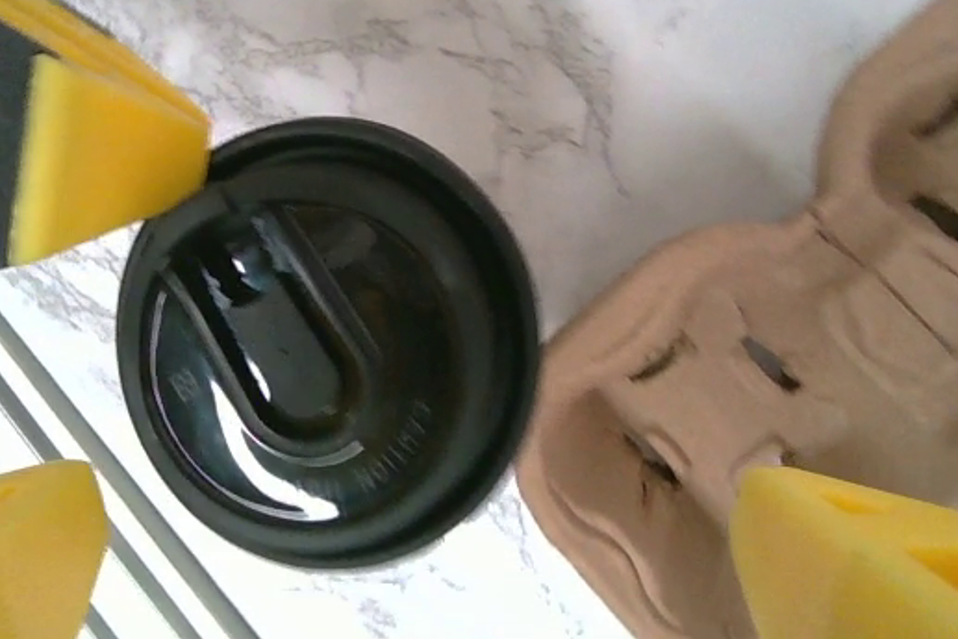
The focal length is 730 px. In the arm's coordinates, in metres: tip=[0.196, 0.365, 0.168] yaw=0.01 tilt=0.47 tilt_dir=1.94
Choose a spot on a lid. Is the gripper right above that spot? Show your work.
Lid: pixel (323, 345)
Spot straight below the gripper: (457, 421)
Gap right in the image ~ -0.024 m
Gap up in the image ~ 0.013 m
Image right, in the arm's axes = (cos(yaw), sin(yaw)) = (cos(0.01), sin(0.01)) = (1.000, 0.010)
Image up, in the arm's axes = (-sin(yaw), cos(yaw)) = (-0.010, 1.000)
Move = gap right * image right + gap up * image up = -0.024 * (1.000, 0.010) + 0.013 * (-0.010, 1.000) = (-0.024, 0.013) m
Target = tip + move = (0.196, 0.365) + (-0.024, 0.013) = (0.172, 0.378) m
Distance to move = sqrt((-0.024)**2 + 0.013**2) = 0.027 m
Lined up (within 0.02 m)? 0.027 >= 0.02, so no
